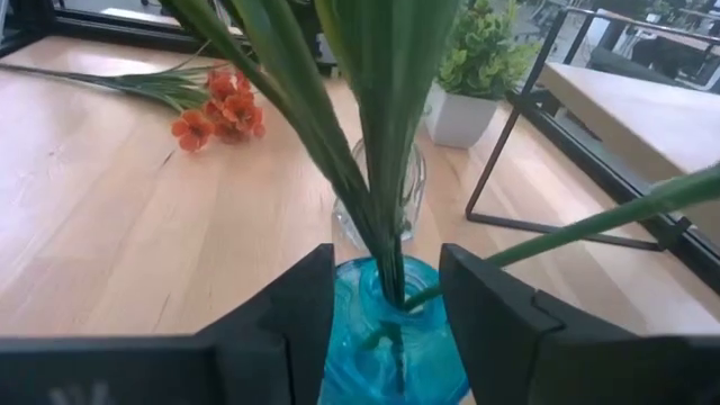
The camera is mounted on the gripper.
In the tool frame, the up-or-down offset from the tool line to the blue vase is 4.5 centimeters down.
Your fingertips get to the big orange bloom at (194,128) if you move the hand 16.3 centimeters left, 0.1 centimeters up and 24.1 centimeters forward.
The left-right offset of the blue vase with respect to the end effector is 1.0 centimeters left.
